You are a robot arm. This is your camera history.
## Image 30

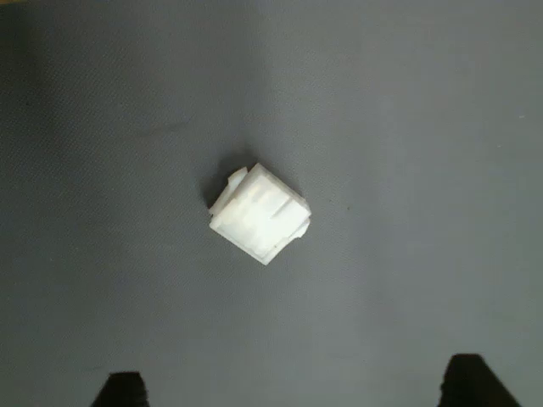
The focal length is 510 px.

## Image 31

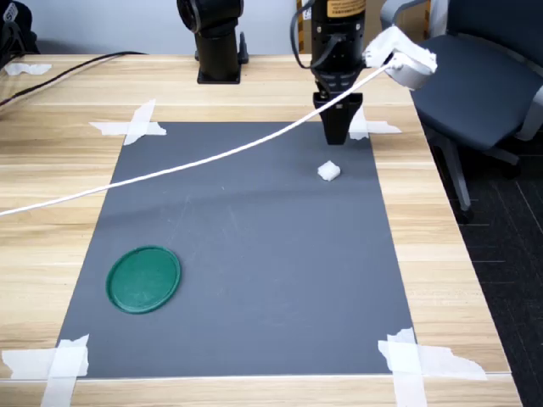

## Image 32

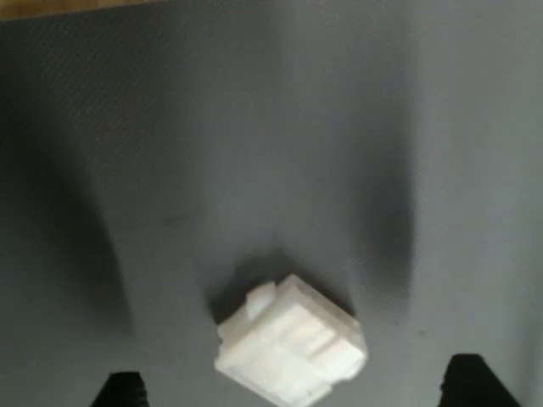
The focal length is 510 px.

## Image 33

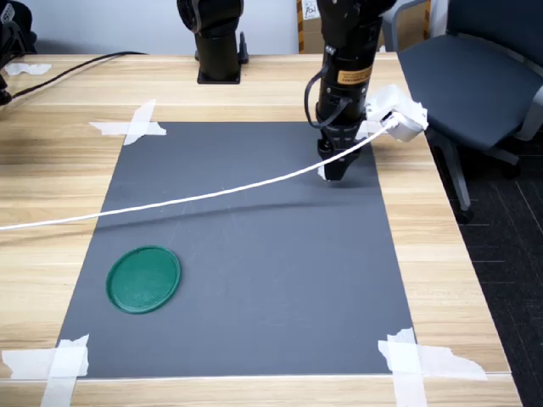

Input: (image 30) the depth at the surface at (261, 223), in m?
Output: 0.168
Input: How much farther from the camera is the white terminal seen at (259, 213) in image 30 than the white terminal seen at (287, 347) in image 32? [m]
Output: 0.056
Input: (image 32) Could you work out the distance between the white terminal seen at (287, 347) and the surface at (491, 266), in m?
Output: 0.050
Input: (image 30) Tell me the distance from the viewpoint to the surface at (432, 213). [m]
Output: 0.191
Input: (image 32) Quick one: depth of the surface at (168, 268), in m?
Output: 0.112
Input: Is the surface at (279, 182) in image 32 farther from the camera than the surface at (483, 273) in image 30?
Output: No
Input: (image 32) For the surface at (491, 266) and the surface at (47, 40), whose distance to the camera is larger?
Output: surface at (491, 266)
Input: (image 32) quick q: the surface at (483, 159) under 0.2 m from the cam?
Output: Yes
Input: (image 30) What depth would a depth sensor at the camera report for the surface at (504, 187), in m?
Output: 0.191
